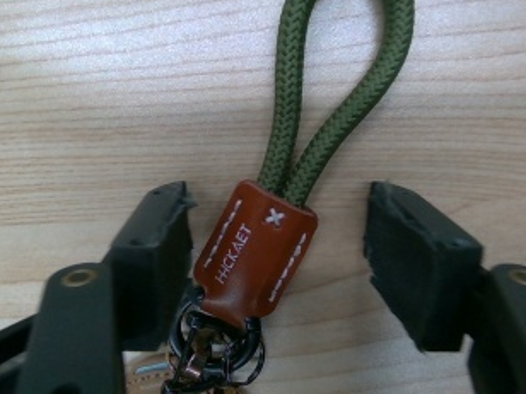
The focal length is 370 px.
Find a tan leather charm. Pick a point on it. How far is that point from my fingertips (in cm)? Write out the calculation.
Where the fingertips would meet: pixel (277, 210), depth: about 11.2 cm
Tan leather charm: pixel (253, 253), depth: about 9.7 cm
Ahead = object depth - fingertip depth = 9.7 - 11.2 = -1.5 cm
Right of the fingertips: about -0.8 cm
Down from the fingertips: about 1.0 cm
Total distance = sqrt(ahead^2 + right^2 + down^2) = sqrt((-1.5)^2 + (-0.8)^2 + 1.0^2) = 2.0 cm
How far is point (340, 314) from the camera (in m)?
0.113
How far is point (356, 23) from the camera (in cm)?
9.6
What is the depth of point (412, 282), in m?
0.072
